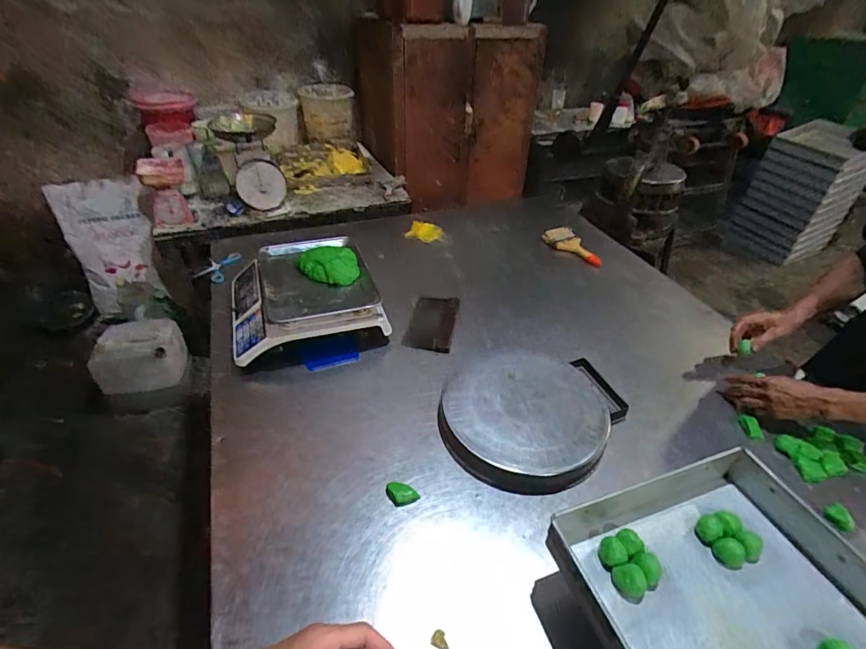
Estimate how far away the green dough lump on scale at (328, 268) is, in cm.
106.2
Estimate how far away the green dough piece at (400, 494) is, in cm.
73.5
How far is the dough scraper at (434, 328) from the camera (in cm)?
110.1
